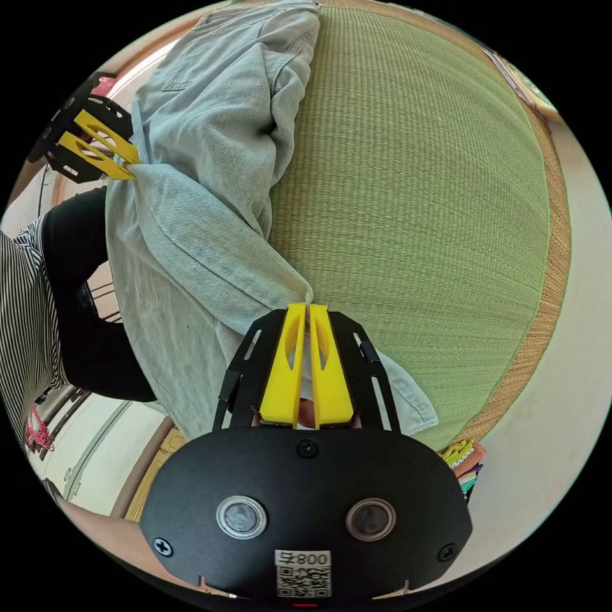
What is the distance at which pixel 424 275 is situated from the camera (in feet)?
0.575

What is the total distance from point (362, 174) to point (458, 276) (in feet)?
0.536

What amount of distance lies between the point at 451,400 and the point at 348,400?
35.8 centimetres

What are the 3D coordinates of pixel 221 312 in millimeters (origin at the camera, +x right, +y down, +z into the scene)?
(-93, 0, 178)

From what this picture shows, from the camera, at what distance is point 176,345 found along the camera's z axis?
0.700ft

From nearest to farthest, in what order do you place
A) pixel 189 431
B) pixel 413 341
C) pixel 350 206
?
pixel 350 206
pixel 413 341
pixel 189 431

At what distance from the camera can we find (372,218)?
158 mm

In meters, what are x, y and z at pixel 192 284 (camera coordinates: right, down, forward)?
(-0.121, -0.028, 0.164)

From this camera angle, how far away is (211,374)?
0.756ft

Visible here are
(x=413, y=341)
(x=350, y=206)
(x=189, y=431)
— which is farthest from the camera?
(x=189, y=431)

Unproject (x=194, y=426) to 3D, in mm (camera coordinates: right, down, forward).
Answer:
(-255, 255, 302)

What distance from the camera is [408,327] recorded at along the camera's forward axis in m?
0.202

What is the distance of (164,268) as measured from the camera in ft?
0.510

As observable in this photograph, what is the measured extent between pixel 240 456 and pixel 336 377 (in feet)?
0.158

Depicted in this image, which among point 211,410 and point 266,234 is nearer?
point 266,234

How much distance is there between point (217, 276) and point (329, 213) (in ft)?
0.419

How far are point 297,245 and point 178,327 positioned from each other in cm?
18.7

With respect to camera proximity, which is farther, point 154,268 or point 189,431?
point 189,431

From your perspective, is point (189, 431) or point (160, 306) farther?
point (189, 431)

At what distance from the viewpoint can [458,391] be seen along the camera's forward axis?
0.248 metres

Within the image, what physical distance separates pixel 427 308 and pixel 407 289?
1.59 inches

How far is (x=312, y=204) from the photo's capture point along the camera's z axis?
0.157 meters

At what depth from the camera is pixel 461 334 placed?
202mm
